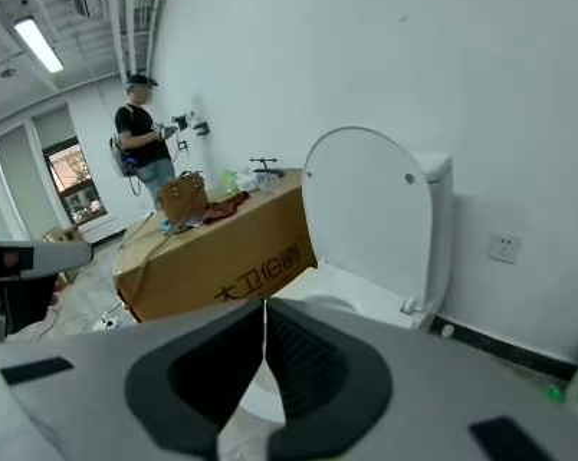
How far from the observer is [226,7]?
730 millimetres

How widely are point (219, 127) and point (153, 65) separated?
229.8cm

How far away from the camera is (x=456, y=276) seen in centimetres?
62.2

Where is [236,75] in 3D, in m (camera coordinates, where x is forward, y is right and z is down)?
(0.975, -0.277, -0.848)

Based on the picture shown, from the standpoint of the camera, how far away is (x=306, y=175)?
606 millimetres

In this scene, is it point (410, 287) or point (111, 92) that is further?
point (111, 92)

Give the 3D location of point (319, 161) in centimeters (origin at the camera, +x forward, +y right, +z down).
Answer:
(54.5, 8.3, -17.7)

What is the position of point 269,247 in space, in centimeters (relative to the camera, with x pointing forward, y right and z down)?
(73.5, -6.4, 5.9)

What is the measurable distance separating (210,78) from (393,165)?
1.419m

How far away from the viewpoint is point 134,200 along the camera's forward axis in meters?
3.199

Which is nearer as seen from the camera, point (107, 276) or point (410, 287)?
point (410, 287)

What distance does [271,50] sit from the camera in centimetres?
71.3

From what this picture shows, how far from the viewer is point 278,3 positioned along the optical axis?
1.801ft

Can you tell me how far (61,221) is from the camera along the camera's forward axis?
8.599ft

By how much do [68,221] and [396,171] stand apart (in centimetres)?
461.7

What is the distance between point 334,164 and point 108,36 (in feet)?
11.389

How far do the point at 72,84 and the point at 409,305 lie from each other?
461.8 cm

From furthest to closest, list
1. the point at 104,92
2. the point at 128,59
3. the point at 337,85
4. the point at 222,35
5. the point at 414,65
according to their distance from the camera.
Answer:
the point at 104,92, the point at 128,59, the point at 222,35, the point at 337,85, the point at 414,65

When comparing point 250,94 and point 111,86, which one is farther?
point 111,86

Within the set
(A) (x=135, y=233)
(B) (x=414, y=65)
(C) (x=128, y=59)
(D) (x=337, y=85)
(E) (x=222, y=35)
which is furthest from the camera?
(C) (x=128, y=59)

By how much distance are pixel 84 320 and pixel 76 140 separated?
2.987 m

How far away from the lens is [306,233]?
32.28 inches

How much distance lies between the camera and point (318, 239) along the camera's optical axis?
2.223 feet
